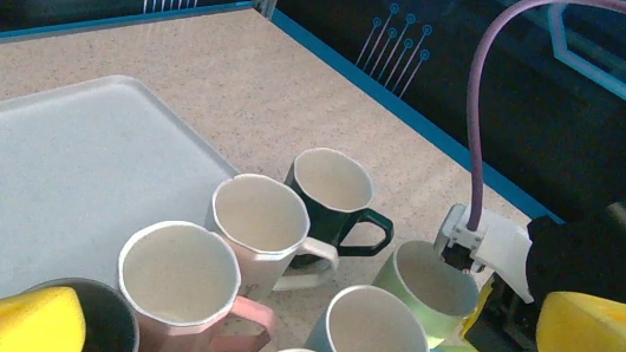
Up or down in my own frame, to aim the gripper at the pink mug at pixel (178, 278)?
Down

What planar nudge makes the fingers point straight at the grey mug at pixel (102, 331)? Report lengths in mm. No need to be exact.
137 mm to the left / 175 mm down

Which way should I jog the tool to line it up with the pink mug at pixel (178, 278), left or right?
Left

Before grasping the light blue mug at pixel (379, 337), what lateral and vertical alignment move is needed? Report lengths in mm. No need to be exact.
58 mm to the right / 236 mm down

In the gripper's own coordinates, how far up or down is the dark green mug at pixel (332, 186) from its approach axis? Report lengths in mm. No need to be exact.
179 mm down

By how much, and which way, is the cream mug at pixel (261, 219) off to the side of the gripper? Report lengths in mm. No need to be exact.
43 mm to the left

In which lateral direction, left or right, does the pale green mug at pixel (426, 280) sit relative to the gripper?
Right

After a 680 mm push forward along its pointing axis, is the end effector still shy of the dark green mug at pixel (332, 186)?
No

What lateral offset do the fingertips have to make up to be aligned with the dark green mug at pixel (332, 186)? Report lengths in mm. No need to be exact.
24 mm to the right

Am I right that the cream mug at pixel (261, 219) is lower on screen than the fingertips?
No

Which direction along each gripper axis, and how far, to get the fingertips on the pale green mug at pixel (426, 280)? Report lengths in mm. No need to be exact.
111 mm to the right / 236 mm down / 263 mm forward

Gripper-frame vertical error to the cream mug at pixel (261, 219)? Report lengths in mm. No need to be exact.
176 mm down

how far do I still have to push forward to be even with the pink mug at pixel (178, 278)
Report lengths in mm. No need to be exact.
196 mm

